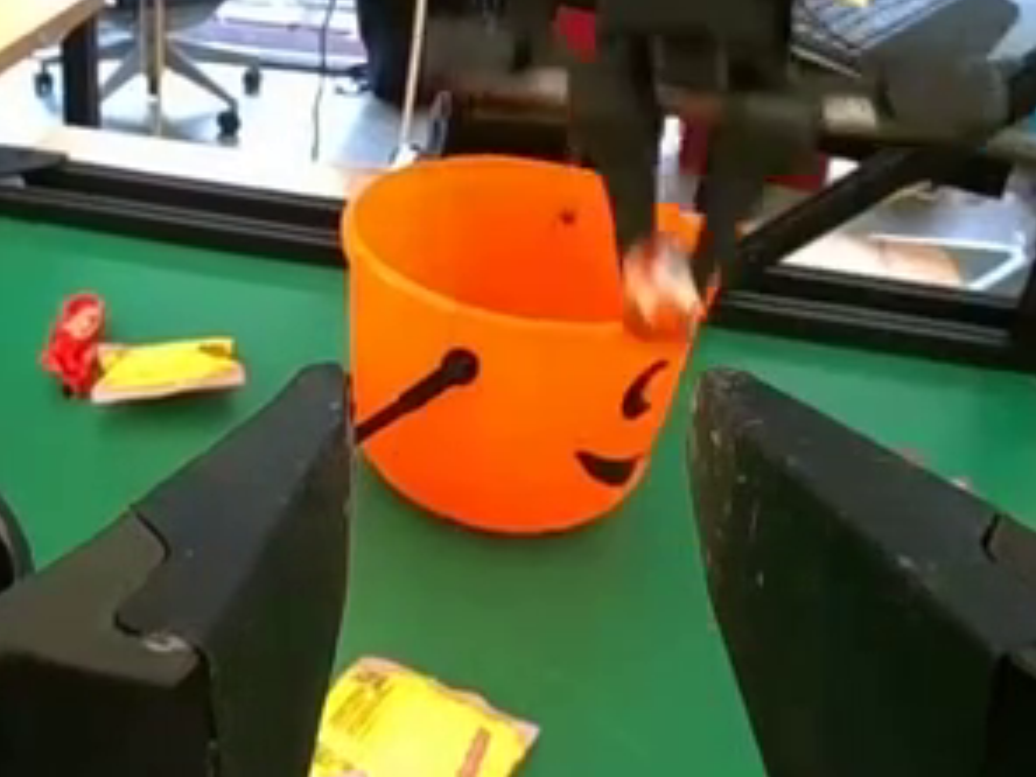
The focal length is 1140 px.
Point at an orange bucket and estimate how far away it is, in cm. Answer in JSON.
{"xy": [516, 393], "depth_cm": 47.9}
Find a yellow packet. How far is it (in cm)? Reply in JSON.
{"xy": [421, 747], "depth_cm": 42.5}
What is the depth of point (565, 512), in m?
0.526
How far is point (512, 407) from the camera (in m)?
0.483
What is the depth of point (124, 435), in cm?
58.7
